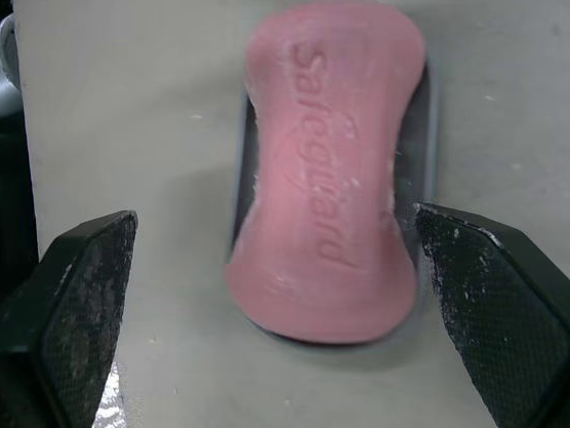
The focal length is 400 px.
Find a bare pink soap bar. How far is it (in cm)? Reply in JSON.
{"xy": [320, 271], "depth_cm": 9.2}
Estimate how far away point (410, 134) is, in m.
0.113
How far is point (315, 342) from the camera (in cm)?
9.9
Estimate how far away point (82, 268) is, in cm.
6.8
